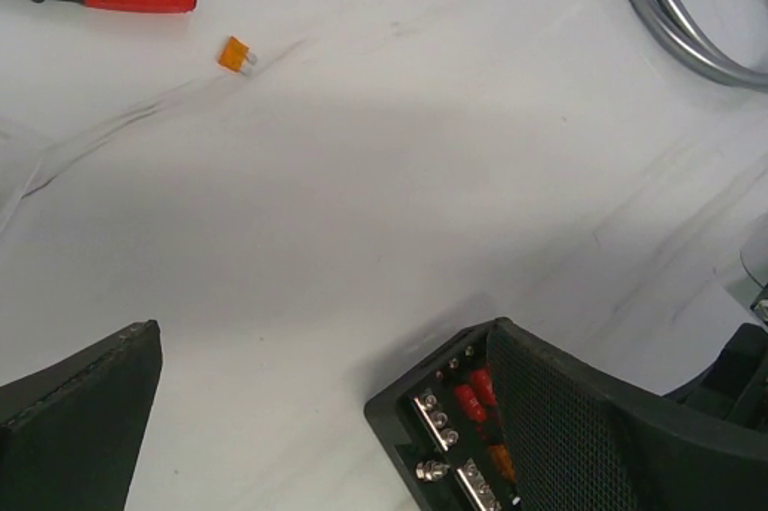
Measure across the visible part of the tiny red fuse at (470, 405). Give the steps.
True size ~ 2.2 cm
Edge pixels: (458, 385), (481, 423)
Size in the image = sqrt((481 - 458)**2 + (423 - 385)**2) = 44 px
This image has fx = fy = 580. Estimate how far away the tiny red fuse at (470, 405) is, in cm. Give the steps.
Distance from the camera = focal length * true size / size in the image = 580 * 2.2 / 44 = 29.0 cm
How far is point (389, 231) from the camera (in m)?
0.33
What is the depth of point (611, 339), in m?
0.38
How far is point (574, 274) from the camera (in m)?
0.38
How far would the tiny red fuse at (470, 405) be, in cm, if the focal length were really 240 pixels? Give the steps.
Distance from the camera = focal length * true size / size in the image = 240 * 2.2 / 44 = 12.0 cm
